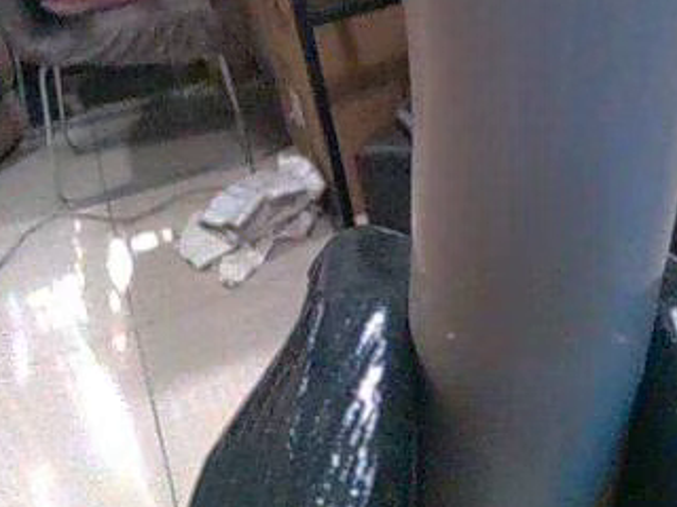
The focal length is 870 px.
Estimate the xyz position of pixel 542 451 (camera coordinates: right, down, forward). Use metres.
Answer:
(0.017, 0.016, 0.070)

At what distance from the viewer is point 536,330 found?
63 mm

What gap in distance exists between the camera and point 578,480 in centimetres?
7.3

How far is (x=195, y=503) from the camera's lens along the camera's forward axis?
0.216 feet

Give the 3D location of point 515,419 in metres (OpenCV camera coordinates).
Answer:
(0.014, 0.013, 0.068)

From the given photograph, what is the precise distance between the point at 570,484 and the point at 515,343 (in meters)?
0.02

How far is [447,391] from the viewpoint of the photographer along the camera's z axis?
2.73 inches

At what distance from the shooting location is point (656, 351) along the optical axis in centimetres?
7.3

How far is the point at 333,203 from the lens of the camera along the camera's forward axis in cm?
160.1

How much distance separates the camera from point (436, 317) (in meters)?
0.07

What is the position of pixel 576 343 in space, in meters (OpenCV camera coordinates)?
(0.018, 0.007, 0.064)

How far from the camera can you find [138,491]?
117.1cm

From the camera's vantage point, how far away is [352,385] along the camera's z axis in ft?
0.21
